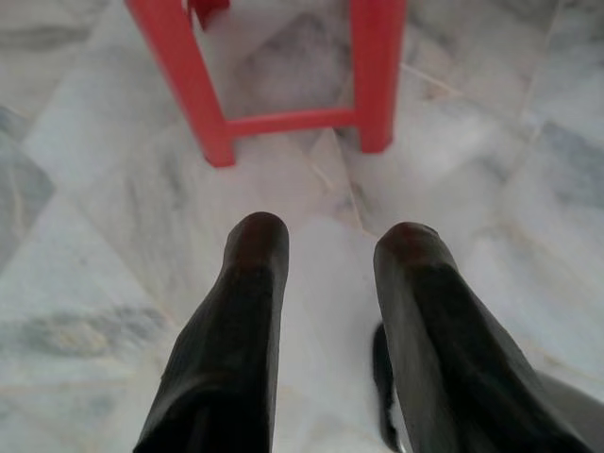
The photo places the surface at 39,203 at a depth of 73.4 centimeters.
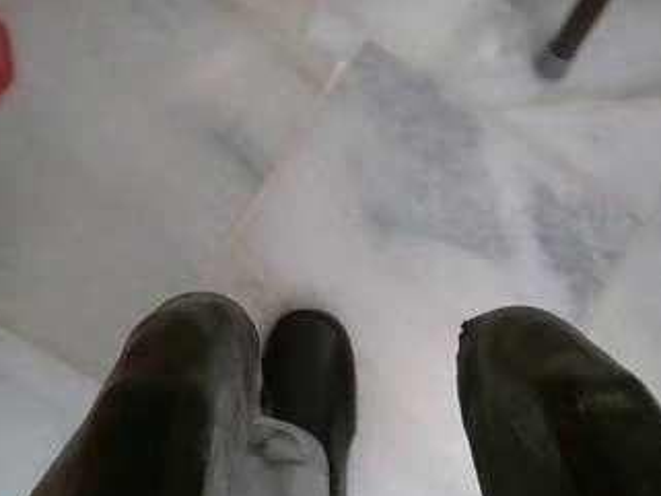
The photo places the surface at 250,344 at a depth of 9.2 centimeters.
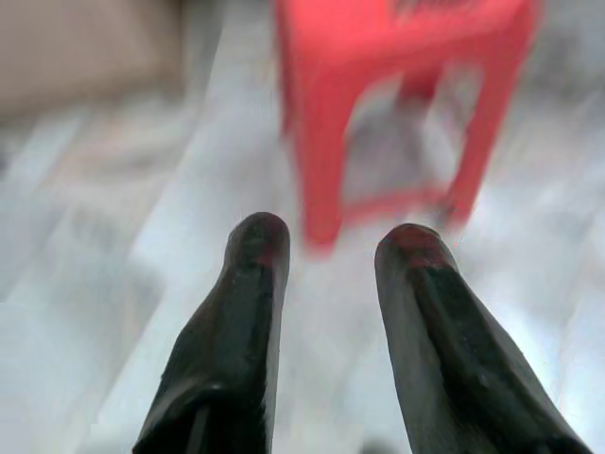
The photo places the surface at 117,352 at a depth of 75.0 centimeters.
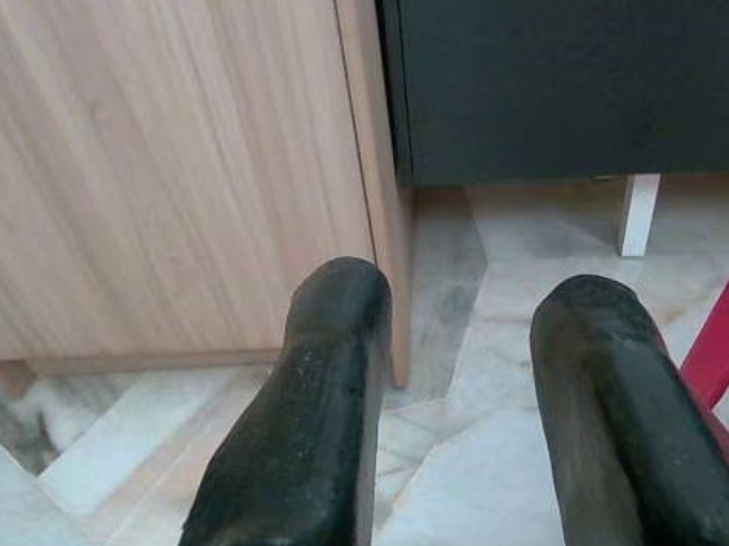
The photo places the surface at 157,64 at a depth of 58.7 centimeters.
